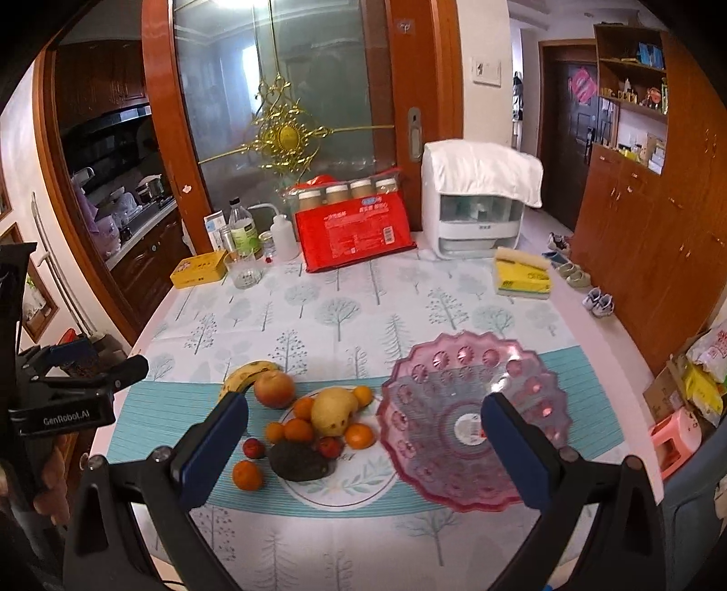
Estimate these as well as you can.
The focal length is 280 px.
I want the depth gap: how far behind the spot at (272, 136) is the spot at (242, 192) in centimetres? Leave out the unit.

10.8

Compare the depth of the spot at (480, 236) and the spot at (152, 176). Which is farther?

spot at (152, 176)

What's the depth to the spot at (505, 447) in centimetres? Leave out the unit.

8.9

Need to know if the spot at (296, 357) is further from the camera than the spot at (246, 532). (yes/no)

Yes

